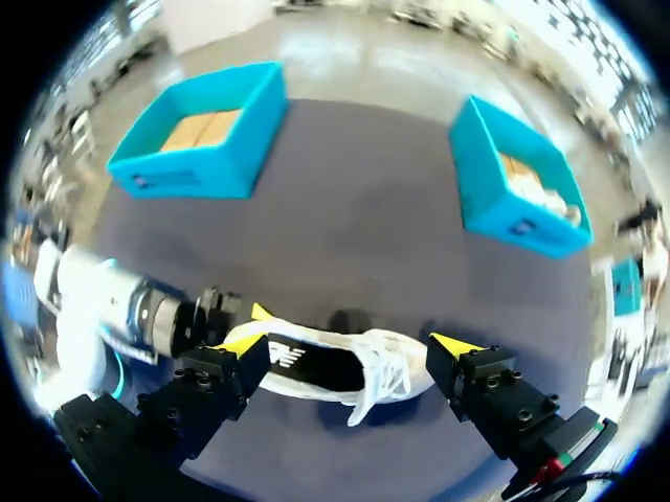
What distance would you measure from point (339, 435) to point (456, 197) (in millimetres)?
496

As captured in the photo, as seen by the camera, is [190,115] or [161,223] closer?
[161,223]

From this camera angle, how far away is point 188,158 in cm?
24.5

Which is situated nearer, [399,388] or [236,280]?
[399,388]

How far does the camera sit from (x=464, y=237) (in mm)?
385

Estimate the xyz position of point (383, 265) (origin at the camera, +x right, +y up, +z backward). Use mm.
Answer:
(55, -13, -354)

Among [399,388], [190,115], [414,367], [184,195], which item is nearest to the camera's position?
[399,388]

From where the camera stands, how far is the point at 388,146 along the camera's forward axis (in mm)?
432

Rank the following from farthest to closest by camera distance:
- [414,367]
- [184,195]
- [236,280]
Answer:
[184,195]
[236,280]
[414,367]

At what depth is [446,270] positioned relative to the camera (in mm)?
362

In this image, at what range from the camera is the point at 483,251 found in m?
0.38

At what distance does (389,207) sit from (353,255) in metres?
0.11

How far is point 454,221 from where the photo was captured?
39.3cm

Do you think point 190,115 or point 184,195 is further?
point 190,115

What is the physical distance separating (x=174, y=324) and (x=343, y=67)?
2.163 feet

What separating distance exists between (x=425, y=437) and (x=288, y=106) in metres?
0.78

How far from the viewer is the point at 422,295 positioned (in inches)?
13.58

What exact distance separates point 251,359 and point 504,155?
28.52 inches

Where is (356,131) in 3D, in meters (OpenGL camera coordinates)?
(0.015, 0.284, -0.439)

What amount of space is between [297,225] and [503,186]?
34.2 cm

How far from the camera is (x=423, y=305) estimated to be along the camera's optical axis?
340 millimetres

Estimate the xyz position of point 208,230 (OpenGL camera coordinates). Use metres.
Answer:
(-0.257, 0.048, -0.342)

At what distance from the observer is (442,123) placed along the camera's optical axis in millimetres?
485
